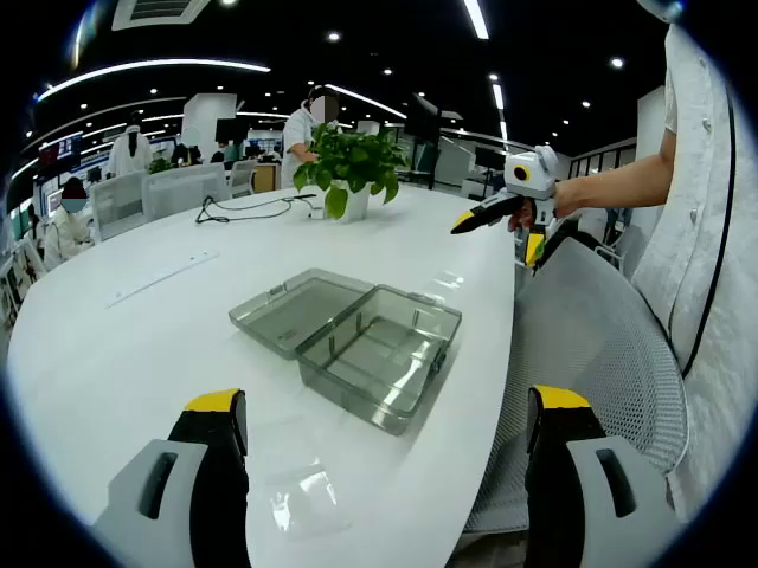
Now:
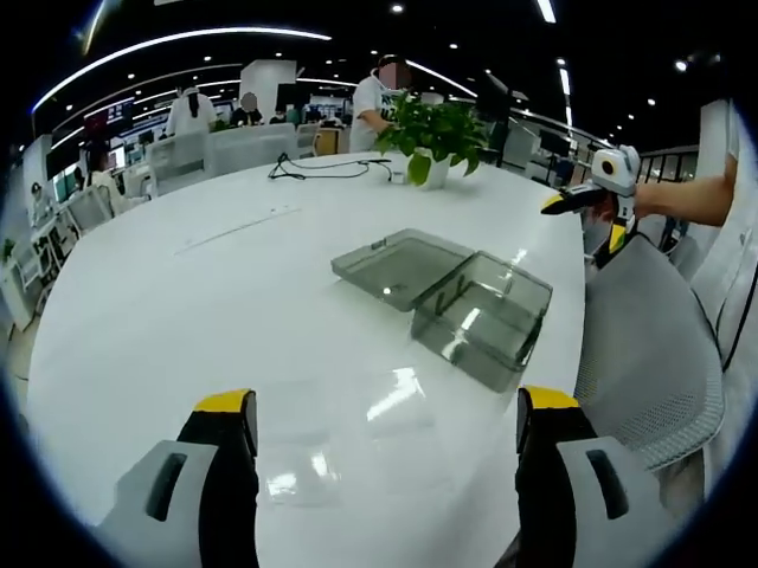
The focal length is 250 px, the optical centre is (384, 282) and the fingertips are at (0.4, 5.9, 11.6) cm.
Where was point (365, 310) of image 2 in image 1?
[259, 359]
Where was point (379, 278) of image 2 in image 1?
[271, 327]
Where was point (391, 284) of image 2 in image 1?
[282, 332]
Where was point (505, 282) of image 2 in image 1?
[410, 313]
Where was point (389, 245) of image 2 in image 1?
[289, 289]
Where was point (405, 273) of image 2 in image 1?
[300, 318]
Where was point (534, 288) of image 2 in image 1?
[442, 316]
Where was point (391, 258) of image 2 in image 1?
[291, 303]
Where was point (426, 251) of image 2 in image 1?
[329, 290]
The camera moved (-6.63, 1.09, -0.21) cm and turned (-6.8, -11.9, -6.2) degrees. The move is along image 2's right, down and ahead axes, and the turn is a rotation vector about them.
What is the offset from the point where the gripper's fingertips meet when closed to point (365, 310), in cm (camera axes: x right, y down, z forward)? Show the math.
Match in image 1: (259, 359)
Lens distortion: too large to triangulate
Estimated depth ≈ 27.2 cm
Right of the camera = (x − centre x) × depth / focal length = (365 − 384) × 27.2 / 250 = -2.1 cm
Down from the camera = (y − centre y) × depth / focal length = (310 − 282) × 27.2 / 250 = 3.0 cm
Offset = (right, down, depth) − fingertips = (-2.1, 3.0, 27.2) − (0.4, 5.9, 11.6) = (-2.5, -2.9, 15.6) cm
Between the fingers? no
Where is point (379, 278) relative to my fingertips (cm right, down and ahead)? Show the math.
Match in image 1: (271, 327)
Lens distortion: too large to triangulate
Estimated depth ≈ 27.8 cm
Right of the camera = (x − centre x) × depth / focal length = (379 − 384) × 27.8 / 250 = -0.6 cm
Down from the camera = (y − centre y) × depth / focal length = (278 − 282) × 27.8 / 250 = -0.4 cm
Offset = (right, down, depth) − fingertips = (-0.6, -0.4, 27.8) − (0.4, 5.9, 11.6) = (-1.0, -6.3, 16.2) cm
Between the fingers? no
